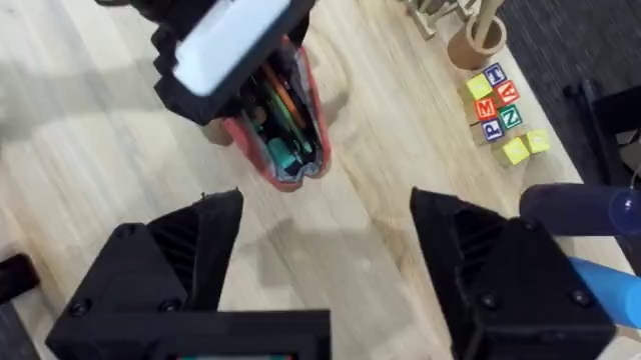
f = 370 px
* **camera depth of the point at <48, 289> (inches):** 18
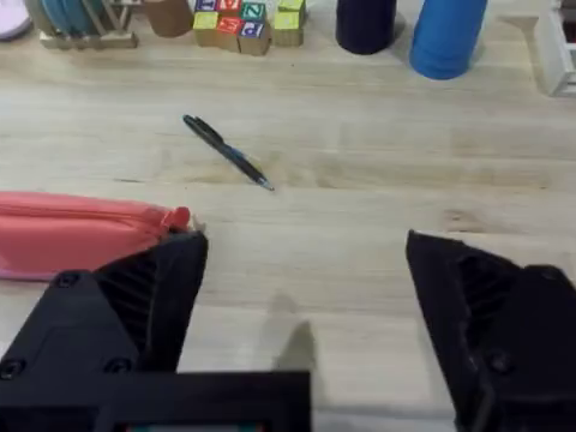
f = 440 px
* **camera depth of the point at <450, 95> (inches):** 21
